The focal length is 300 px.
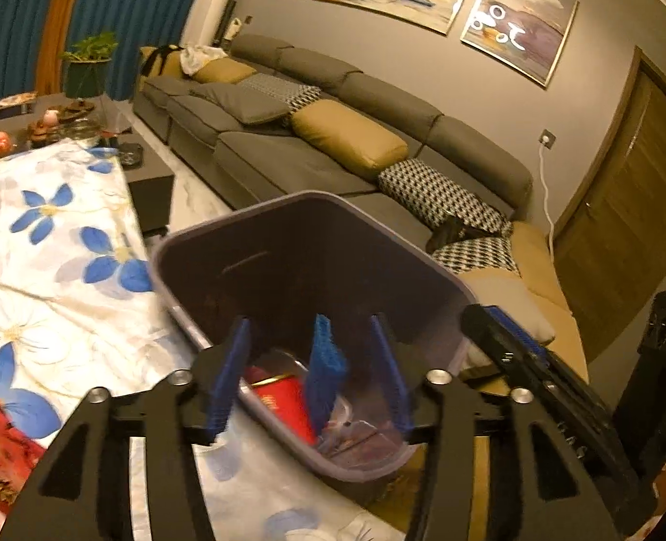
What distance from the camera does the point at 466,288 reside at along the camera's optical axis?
28.1cm

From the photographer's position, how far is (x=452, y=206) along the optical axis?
1190mm

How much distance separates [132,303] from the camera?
0.639ft

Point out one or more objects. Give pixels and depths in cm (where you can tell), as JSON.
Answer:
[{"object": "bright blue bristly scrap", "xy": [326, 367]}, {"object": "red can", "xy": [283, 401], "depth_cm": 26.7}, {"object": "dark purple bin", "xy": [314, 290], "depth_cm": 38.8}]

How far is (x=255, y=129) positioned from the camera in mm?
1405

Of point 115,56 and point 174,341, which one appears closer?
point 174,341

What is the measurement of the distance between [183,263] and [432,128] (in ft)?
5.22

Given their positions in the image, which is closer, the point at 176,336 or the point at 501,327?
the point at 501,327

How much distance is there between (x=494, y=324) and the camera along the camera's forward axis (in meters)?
0.13

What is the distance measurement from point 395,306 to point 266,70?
2259 mm

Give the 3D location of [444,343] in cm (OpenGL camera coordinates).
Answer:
(10.9, -7.2, -26.8)

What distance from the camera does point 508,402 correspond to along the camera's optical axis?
6.7 centimetres

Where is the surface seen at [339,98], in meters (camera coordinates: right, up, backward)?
(0.060, 1.093, -1.653)

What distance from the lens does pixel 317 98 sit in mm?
1584

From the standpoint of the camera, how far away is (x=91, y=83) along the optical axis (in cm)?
61.2

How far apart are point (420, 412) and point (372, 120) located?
1803mm

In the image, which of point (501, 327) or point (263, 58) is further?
point (263, 58)

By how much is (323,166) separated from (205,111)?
750 millimetres
